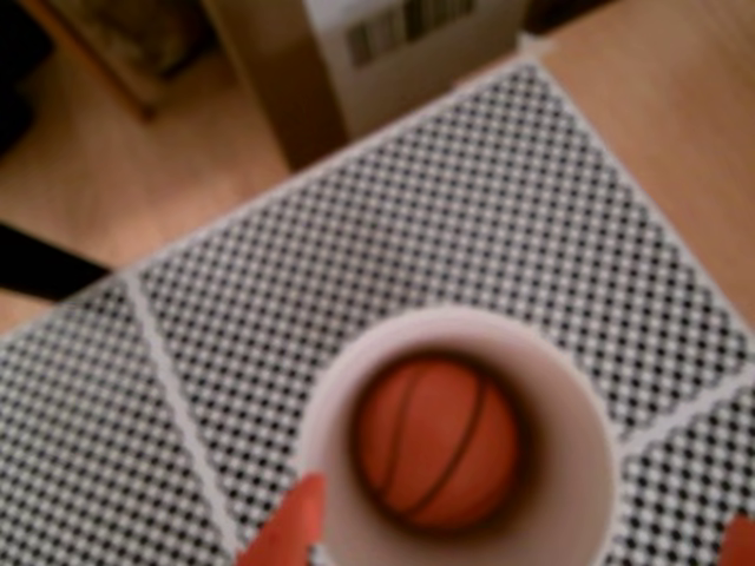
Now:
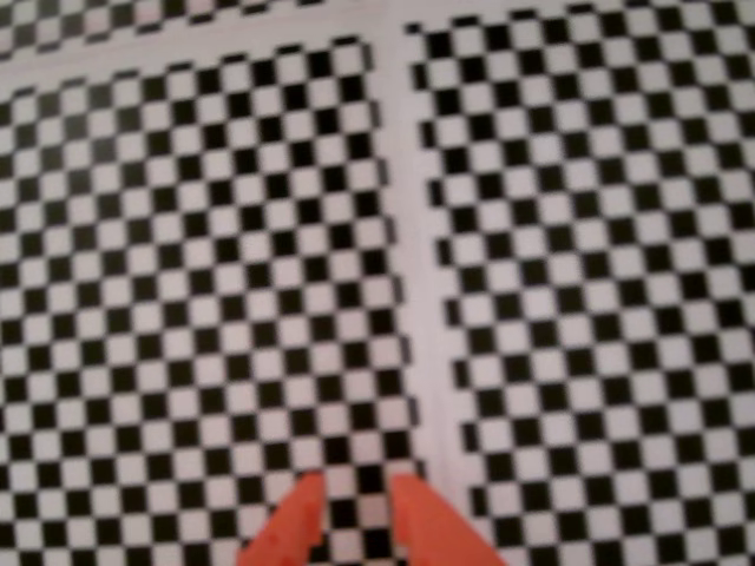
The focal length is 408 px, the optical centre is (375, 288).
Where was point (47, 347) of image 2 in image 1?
out of view
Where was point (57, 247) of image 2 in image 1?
out of view
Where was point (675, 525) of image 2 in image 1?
out of view
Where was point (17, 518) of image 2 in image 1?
out of view
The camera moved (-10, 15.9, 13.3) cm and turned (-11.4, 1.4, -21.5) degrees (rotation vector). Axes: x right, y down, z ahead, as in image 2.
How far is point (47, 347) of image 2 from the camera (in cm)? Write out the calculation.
Same point in image 1: out of view, so can't triangulate
Estimated depth ≈ 10.2 cm
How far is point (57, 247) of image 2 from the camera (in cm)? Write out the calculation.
Same point in image 1: out of view, so can't triangulate
Estimated depth ≈ 10.3 cm
